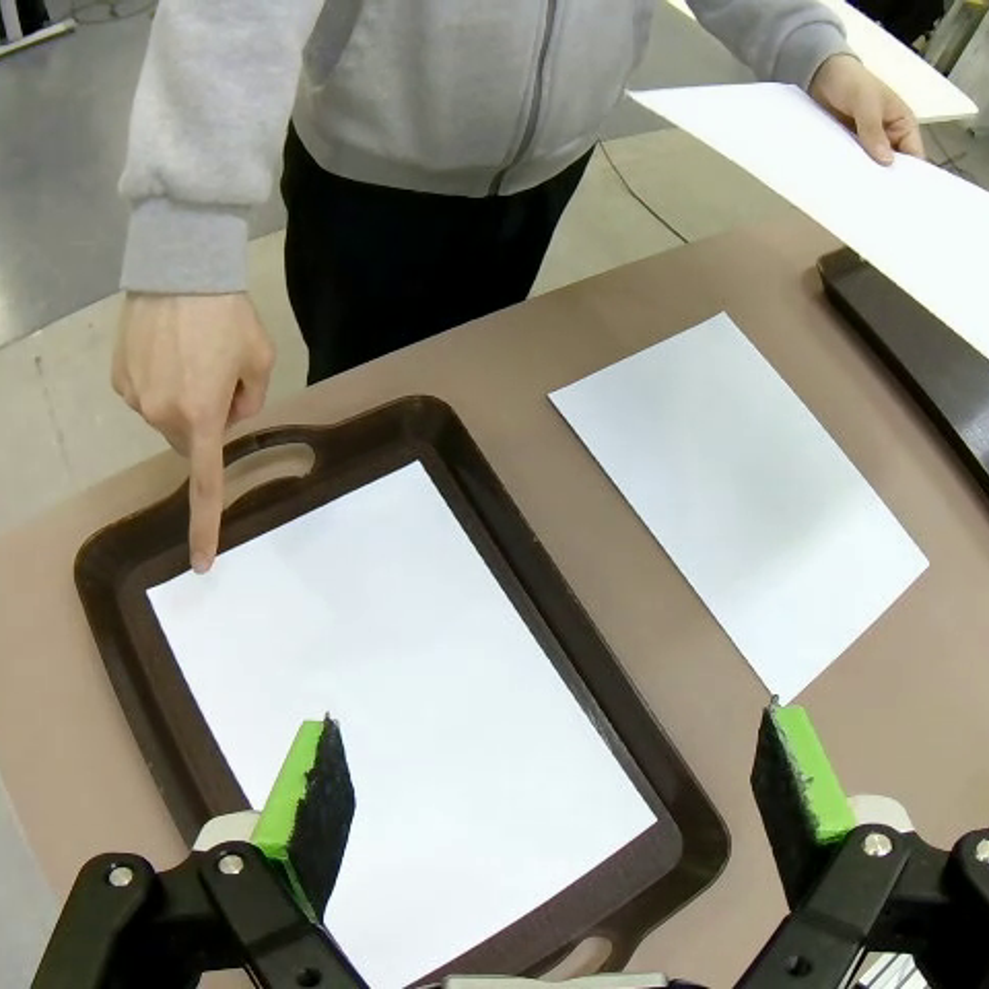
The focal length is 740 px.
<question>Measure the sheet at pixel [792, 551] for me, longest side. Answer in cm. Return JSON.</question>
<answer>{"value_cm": 29.4}</answer>
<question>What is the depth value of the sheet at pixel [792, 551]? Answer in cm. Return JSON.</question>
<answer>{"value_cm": 56.7}</answer>
